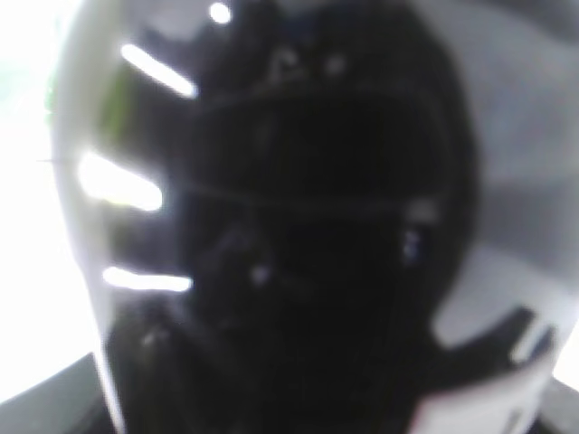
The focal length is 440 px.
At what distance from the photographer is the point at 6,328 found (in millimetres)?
378
